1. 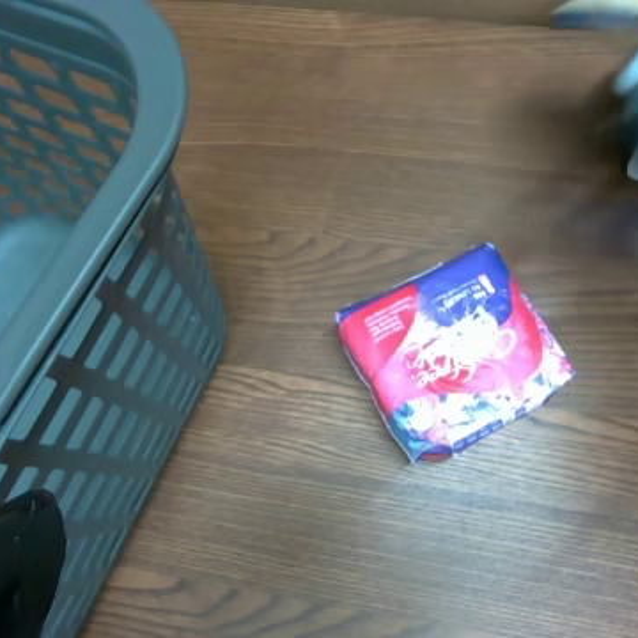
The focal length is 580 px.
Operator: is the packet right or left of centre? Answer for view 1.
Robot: Right.
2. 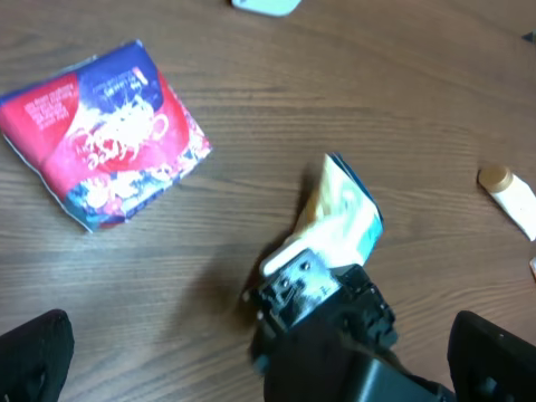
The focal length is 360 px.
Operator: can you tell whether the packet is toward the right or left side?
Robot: Left.
